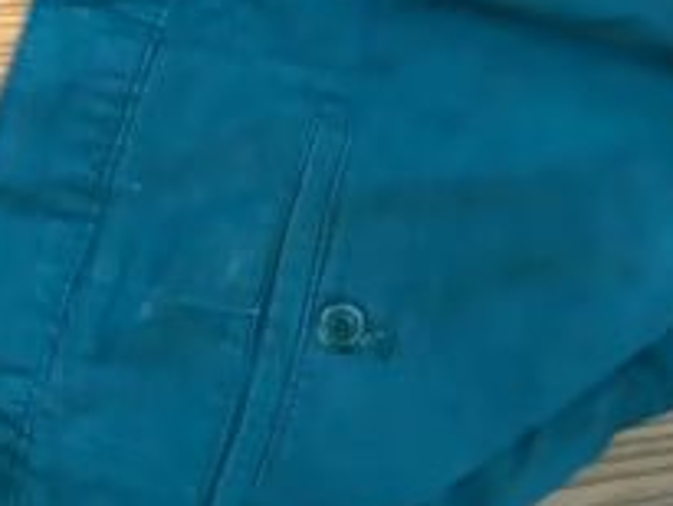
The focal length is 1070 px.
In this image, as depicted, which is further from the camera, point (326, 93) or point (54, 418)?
point (326, 93)

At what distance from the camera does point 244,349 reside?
321 mm

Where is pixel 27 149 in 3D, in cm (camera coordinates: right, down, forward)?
(-9.1, -3.1, 30.6)

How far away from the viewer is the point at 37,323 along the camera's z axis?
303mm

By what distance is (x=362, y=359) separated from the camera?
12.99 inches

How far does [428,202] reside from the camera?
1.123 ft

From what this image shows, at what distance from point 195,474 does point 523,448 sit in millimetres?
107

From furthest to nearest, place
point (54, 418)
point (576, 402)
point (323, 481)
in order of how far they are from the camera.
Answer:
1. point (576, 402)
2. point (323, 481)
3. point (54, 418)

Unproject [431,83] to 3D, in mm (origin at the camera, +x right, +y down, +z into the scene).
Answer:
(30, -55, 344)

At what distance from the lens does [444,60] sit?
1.136 feet

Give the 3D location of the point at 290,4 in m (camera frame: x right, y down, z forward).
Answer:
(-0.015, -0.078, 0.330)

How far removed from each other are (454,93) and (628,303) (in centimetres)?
9.0

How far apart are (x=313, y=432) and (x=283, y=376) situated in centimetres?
1.9

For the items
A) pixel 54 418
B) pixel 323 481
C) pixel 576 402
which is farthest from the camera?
pixel 576 402

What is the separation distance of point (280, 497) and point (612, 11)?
19.3 centimetres

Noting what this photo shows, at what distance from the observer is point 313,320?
32.7cm

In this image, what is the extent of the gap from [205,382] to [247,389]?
13 mm

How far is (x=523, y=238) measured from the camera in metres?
0.35

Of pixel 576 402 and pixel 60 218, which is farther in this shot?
pixel 576 402

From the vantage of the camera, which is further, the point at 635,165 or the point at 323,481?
the point at 635,165

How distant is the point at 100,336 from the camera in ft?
1.01

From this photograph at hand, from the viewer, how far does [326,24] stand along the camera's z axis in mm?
334

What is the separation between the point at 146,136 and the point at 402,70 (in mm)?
85
